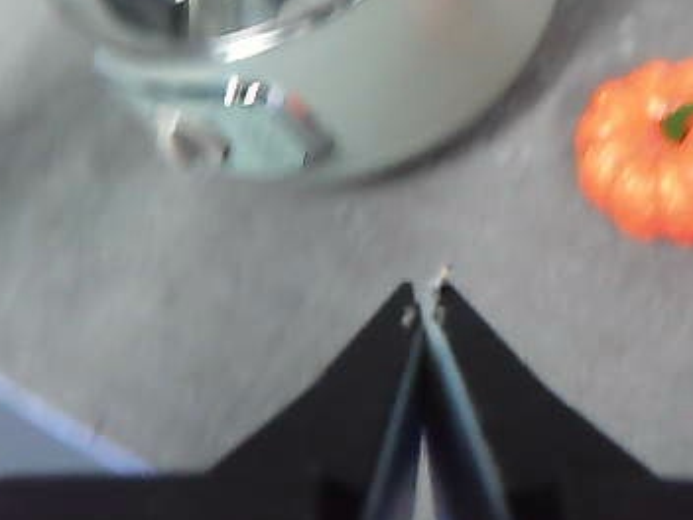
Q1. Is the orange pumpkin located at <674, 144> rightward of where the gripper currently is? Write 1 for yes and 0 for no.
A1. 1

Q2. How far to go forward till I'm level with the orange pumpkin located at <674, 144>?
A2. It's 22.0 centimeters.

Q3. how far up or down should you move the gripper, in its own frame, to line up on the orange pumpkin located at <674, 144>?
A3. It's 6.3 centimeters down in the gripper's frame.

